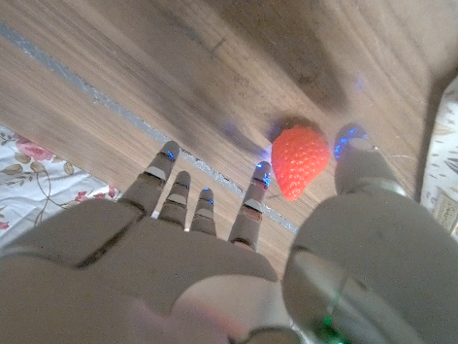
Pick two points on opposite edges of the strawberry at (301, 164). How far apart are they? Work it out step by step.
Physical size ≈ 3.6 cm
Edges: (274, 140), (316, 177)
Size in pixels = sqrt((316 - 274)^2 + (177 - 140)^2) = 56 px
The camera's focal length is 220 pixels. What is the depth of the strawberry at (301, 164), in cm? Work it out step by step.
Distance = focal length * physical size / size in pixels = 220 * 3.6 / 56 = 14.1 cm
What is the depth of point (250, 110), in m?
0.16
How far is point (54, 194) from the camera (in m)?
0.39
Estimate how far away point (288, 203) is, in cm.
25.8
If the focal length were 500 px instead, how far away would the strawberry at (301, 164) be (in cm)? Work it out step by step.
Distance = focal length * physical size / size in pixels = 500 * 3.6 / 56 = 32.1 cm
